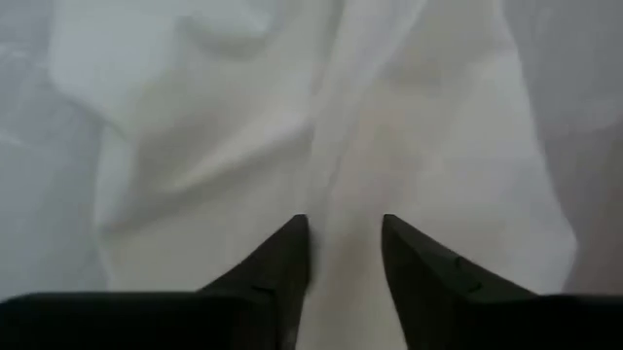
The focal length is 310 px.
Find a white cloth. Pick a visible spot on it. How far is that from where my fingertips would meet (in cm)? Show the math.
Where the fingertips would meet: at (342, 230), depth ≈ 10.9 cm
White cloth: at (334, 110), depth ≈ 12.3 cm
Forward = object depth − fingertip depth = 12.3 − 10.9 = 1.4 cm
Right of the fingertips ≈ -0.2 cm
Down from the fingertips ≈ -4.4 cm
Distance = √(forward² + right² + down²) = √(1.4² + (-0.2)² + (-4.4)²) = 4.6 cm
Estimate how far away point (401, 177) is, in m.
0.124
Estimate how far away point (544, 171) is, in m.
0.130
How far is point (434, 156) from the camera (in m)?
0.126
